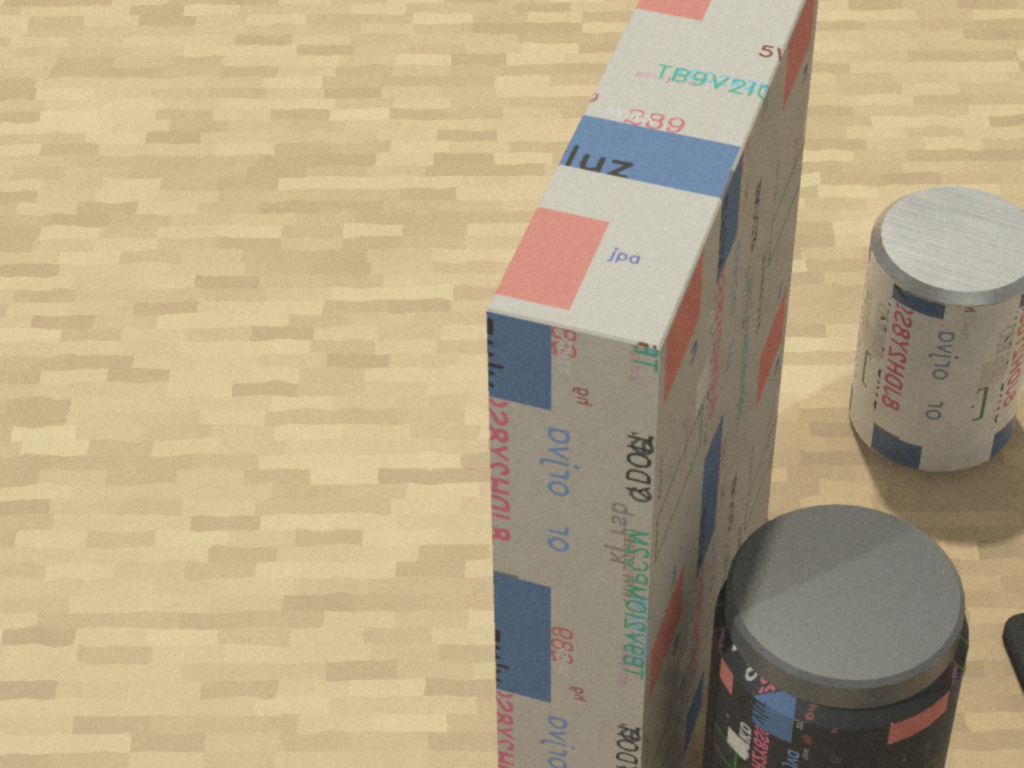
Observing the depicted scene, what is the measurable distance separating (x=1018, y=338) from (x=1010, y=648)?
0.131m

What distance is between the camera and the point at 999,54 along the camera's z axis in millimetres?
1269

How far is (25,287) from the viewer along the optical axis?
1.151 meters

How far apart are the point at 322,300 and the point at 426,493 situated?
0.442 feet

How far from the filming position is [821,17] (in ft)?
4.242

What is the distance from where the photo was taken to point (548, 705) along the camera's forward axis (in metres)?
0.839

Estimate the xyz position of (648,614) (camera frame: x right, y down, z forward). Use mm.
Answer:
(45, 76, 787)

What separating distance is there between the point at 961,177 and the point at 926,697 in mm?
451

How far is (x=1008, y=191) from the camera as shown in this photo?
3.910 ft

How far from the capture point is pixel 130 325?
44.55 inches

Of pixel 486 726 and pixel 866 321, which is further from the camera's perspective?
pixel 866 321

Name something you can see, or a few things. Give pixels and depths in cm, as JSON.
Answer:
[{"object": "can", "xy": [941, 330], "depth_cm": 99.4}]

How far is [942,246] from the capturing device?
1001mm

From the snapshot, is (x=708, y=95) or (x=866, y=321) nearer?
(x=708, y=95)

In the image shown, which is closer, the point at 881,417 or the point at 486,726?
the point at 486,726

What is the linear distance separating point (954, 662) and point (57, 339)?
0.490 metres

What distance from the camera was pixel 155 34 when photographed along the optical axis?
1289mm

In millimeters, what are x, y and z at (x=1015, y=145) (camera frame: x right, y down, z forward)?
(256, -121, 1217)
